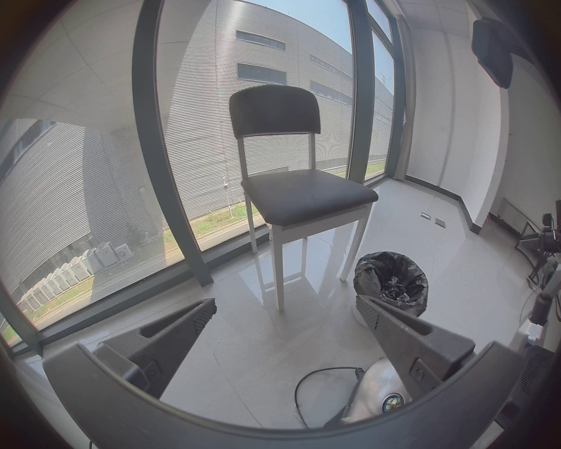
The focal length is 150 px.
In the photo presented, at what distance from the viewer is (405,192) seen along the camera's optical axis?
1651mm

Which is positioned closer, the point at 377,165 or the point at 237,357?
the point at 237,357

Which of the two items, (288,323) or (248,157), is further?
(248,157)

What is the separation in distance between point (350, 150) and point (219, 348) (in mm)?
1673

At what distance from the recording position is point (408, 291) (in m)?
0.40

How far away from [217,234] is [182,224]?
12.51 inches

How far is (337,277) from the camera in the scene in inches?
27.36

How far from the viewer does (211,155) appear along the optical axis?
0.60 meters

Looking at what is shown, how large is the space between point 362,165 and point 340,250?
904mm

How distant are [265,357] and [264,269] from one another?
1.330 ft

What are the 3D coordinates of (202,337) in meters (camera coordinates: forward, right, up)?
(0.456, -0.300, -0.425)

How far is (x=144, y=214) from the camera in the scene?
502 mm

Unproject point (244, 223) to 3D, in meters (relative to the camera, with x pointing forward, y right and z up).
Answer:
(0.890, -0.218, 0.018)

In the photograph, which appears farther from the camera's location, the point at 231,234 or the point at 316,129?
the point at 231,234

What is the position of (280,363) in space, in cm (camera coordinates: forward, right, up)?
(39.8, -0.2, -45.9)

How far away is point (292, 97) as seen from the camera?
50.0cm

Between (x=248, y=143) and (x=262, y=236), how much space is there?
505 millimetres

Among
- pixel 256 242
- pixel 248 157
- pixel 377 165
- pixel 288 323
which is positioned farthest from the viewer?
pixel 377 165

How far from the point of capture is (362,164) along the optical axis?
4.057 ft

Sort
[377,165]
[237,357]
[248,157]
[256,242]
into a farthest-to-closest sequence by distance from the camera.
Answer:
[377,165] → [256,242] → [248,157] → [237,357]

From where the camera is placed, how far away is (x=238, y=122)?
48.1 cm

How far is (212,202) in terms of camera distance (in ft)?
2.31

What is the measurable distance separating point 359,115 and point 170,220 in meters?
1.55
